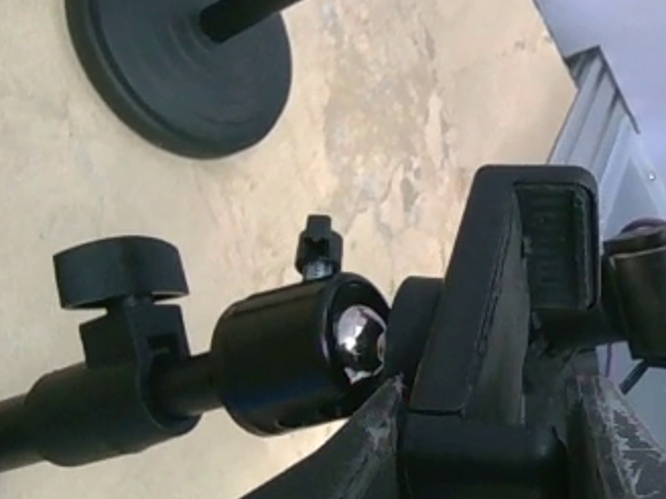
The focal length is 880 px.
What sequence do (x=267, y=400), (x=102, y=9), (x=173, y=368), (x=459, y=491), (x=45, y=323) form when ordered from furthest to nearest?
(x=102, y=9), (x=45, y=323), (x=173, y=368), (x=267, y=400), (x=459, y=491)

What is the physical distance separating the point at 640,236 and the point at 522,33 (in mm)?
248

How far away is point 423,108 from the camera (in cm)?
56.7

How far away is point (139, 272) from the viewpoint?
0.646 ft

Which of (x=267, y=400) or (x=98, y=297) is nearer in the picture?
(x=267, y=400)

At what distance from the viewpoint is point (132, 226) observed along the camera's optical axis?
1.288ft

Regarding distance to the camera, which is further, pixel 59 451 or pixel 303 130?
pixel 303 130

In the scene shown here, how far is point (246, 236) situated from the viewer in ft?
1.44

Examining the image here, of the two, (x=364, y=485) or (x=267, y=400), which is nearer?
(x=364, y=485)

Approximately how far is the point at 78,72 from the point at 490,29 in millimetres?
357

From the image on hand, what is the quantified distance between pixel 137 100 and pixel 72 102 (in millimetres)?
24

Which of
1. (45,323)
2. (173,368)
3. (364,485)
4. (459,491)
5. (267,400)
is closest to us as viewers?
(364,485)

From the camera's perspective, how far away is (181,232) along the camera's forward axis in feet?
1.35

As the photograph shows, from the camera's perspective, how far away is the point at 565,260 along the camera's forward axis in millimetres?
171

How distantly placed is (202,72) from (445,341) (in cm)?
29.5

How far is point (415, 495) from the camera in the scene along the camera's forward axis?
0.379ft

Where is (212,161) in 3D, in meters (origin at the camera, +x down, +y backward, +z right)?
(-0.041, -0.431, -0.053)

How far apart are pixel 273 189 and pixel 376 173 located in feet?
0.28

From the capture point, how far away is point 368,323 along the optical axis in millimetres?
169

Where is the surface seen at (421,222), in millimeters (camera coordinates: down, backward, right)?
(-17, -544, 55)

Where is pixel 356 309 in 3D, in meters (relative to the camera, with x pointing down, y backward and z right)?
(0.011, -0.169, 0.005)

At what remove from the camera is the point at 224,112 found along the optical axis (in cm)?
41.7

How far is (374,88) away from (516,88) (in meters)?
0.18
